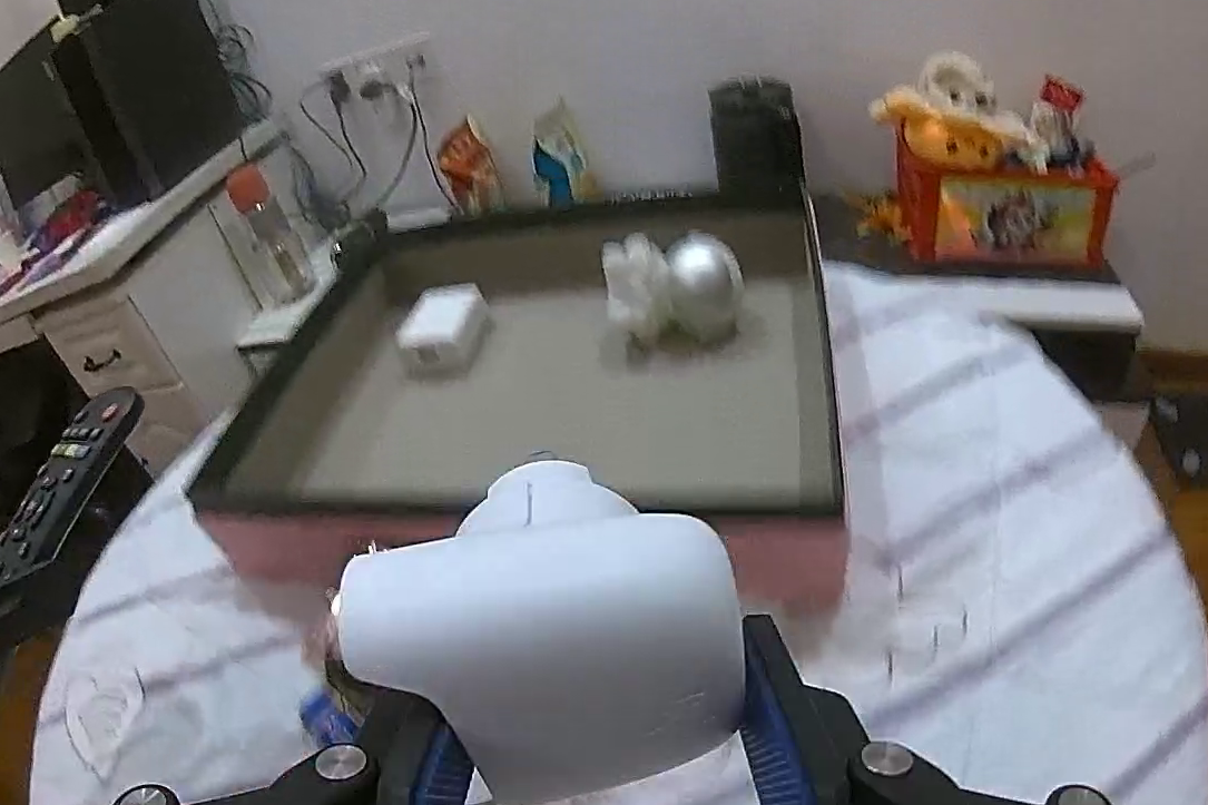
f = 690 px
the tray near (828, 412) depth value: 24 centimetres.
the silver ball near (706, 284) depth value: 33 centimetres.
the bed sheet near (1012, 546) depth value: 23 centimetres.
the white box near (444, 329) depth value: 37 centimetres.
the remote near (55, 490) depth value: 17 centimetres.
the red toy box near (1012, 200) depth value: 80 centimetres.
